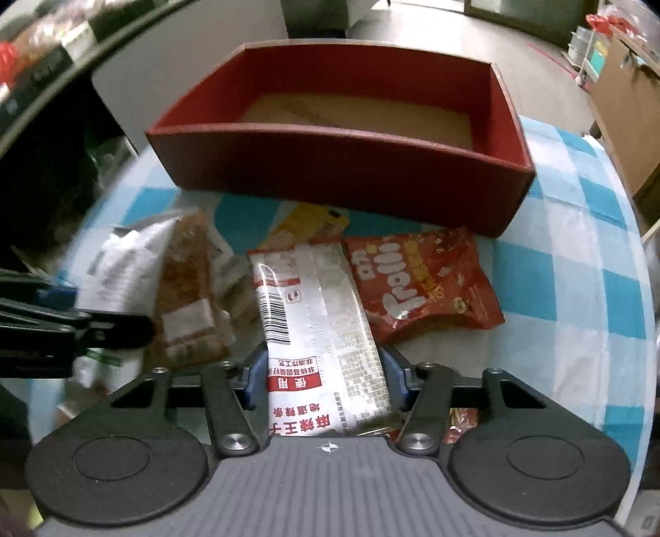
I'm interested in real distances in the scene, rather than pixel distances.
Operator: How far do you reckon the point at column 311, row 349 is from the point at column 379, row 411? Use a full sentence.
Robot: The segment joining the point at column 311, row 349 and the point at column 379, row 411 has a length of 0.038 m.
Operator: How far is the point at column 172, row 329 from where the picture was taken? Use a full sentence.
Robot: Relative to the camera, the point at column 172, row 329 sits at a depth of 0.171 m.
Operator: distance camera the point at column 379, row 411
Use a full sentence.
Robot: The range from the camera to the point at column 379, row 411 is 0.113 m.
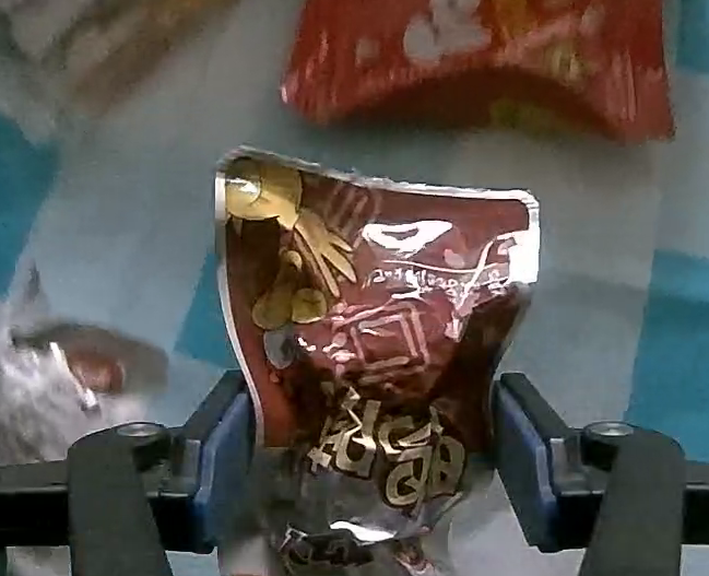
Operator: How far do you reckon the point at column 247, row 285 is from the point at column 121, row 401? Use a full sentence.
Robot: The segment joining the point at column 247, row 285 and the point at column 121, row 401 has a length of 0.075 m.
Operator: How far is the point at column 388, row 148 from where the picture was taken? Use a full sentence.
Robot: Relative to the camera, the point at column 388, row 148 sits at a depth of 0.211 m.
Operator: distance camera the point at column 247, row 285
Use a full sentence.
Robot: The range from the camera to the point at column 247, row 285 is 0.139 m.
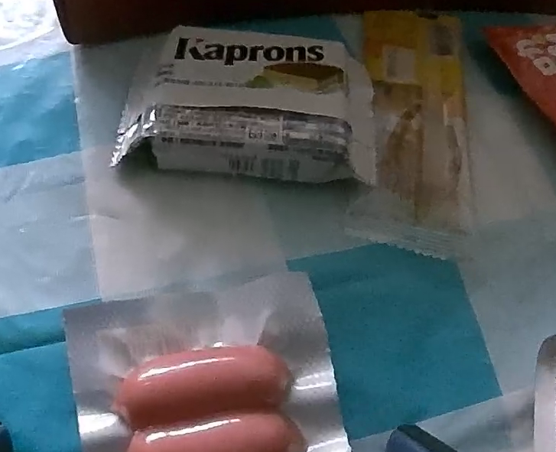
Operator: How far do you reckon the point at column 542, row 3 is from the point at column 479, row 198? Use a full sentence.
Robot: The segment joining the point at column 542, row 3 and the point at column 479, row 198 has a length of 0.140 m.
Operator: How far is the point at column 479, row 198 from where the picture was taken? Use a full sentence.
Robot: Relative to the camera, the point at column 479, row 198 sits at a depth of 0.190 m.
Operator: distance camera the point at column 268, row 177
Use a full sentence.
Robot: The range from the camera to the point at column 268, row 177 is 0.182 m.
